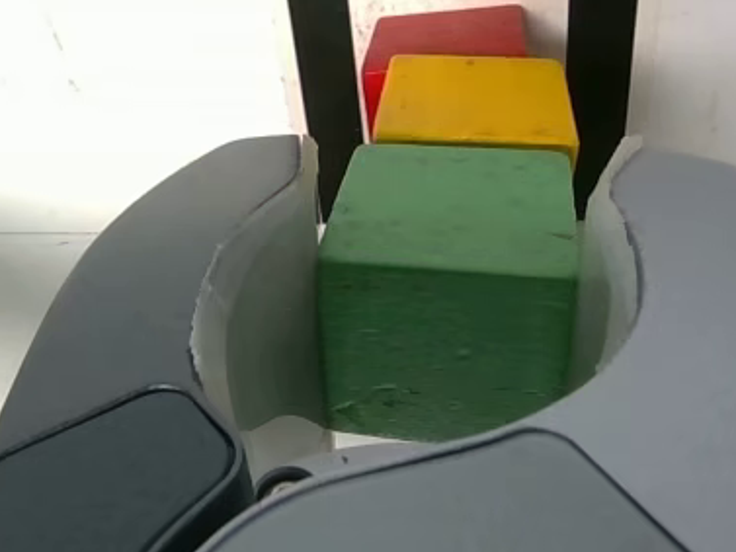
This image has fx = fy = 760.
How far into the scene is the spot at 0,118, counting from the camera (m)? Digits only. 0.254
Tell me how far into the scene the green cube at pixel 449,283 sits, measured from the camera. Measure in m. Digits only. 0.114
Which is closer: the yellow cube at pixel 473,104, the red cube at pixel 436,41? yellow cube
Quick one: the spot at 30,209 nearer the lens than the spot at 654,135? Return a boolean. False
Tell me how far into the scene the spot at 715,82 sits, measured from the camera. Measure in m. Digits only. 0.220
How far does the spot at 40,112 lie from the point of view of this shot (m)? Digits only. 0.251
